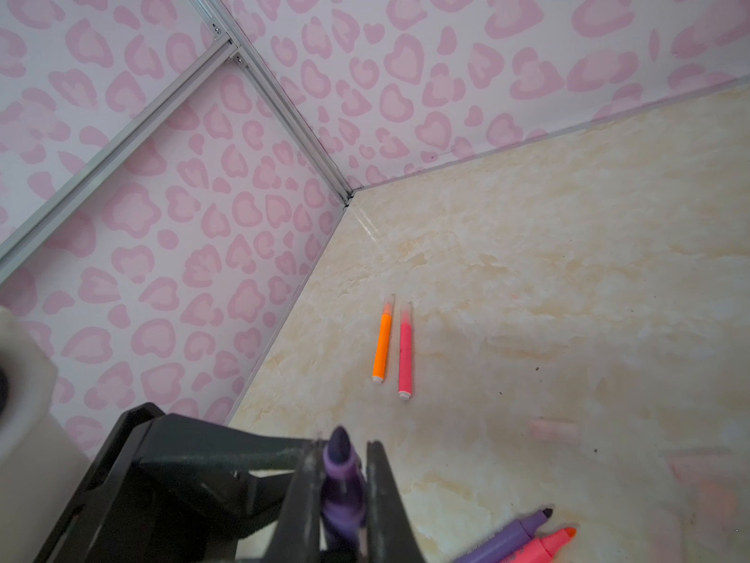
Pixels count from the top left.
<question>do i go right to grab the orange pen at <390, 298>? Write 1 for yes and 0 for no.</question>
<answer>1</answer>
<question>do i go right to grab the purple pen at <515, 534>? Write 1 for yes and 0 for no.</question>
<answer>1</answer>
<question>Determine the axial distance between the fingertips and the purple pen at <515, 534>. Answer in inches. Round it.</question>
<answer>3in</answer>
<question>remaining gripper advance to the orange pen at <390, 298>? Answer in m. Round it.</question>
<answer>0.38m</answer>
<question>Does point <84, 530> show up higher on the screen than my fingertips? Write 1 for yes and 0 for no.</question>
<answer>0</answer>
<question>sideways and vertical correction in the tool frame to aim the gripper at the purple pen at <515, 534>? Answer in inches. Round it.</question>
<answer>6in to the right, 7in down</answer>
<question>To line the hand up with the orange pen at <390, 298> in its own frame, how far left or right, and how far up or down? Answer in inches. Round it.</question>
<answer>3in to the right, 6in down</answer>
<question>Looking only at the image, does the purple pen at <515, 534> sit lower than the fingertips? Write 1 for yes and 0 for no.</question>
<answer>1</answer>
